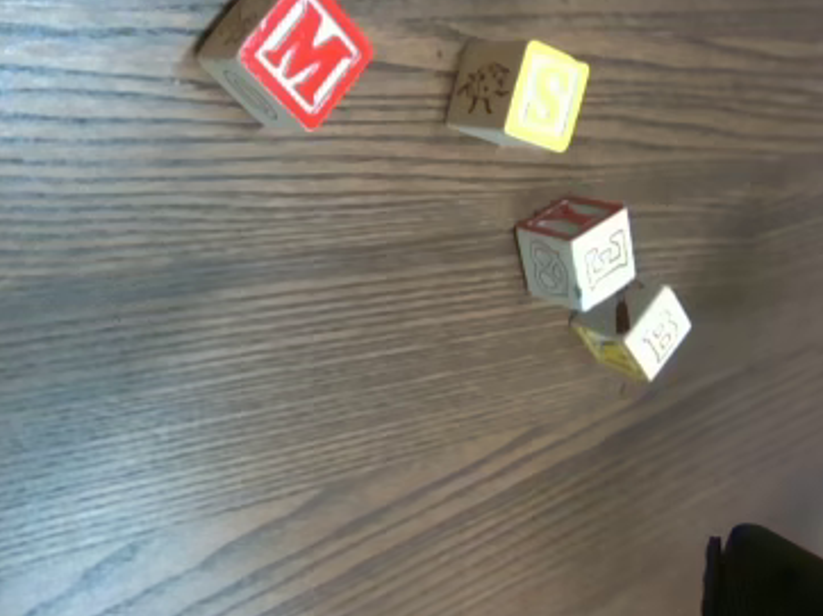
Question: Please give the horizontal and the vertical move that line up the jaws with the block seen at (285,51).
Answer: Left 0.8 centimetres, up 4.7 centimetres.

Question: How far in front of the tool tip does the block seen at (285,51) sit along the approach axis, ignoring sideways offset?
Answer: 12.9 centimetres.

